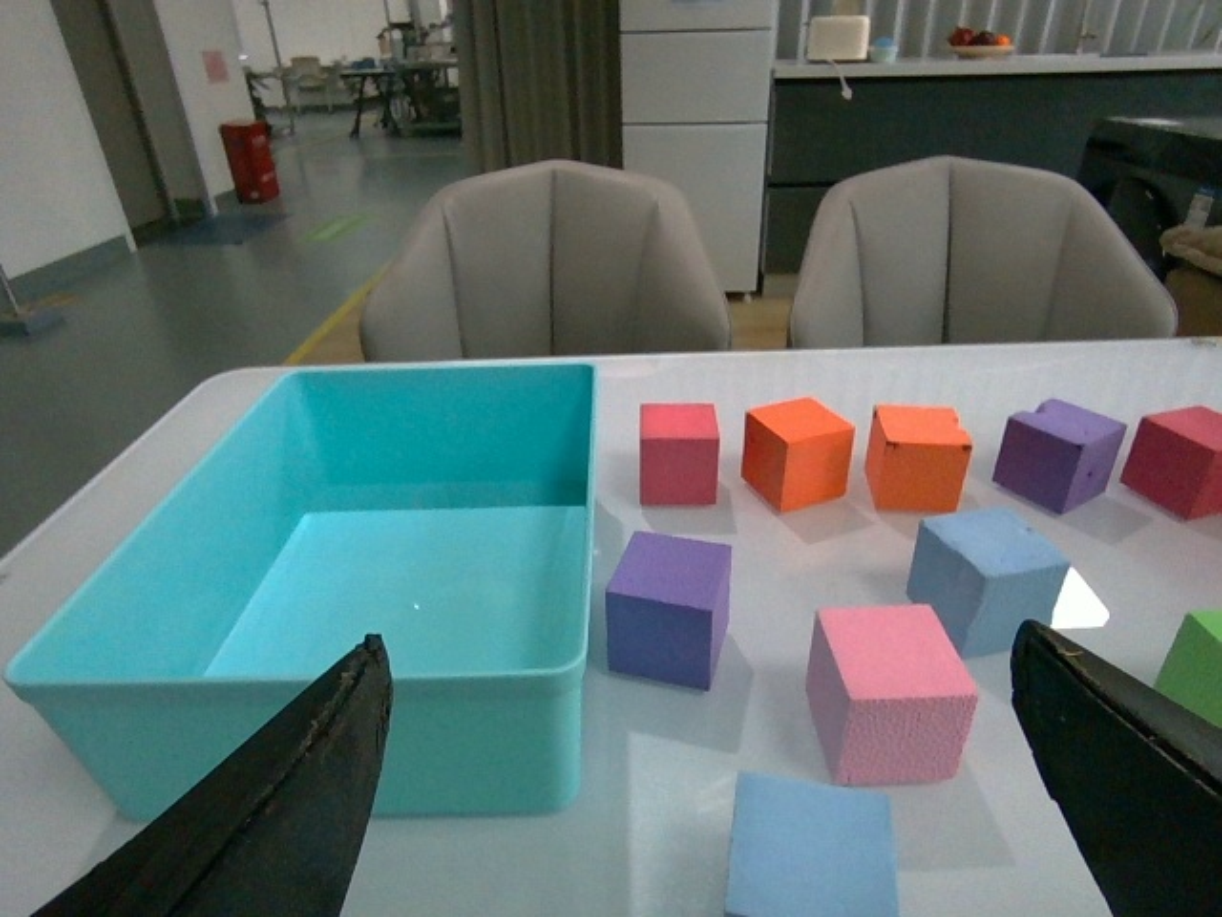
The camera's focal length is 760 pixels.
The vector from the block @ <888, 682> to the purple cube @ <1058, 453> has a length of 0.310 m.
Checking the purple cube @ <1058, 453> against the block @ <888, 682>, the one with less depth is the block.
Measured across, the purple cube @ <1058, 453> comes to 0.081 m.
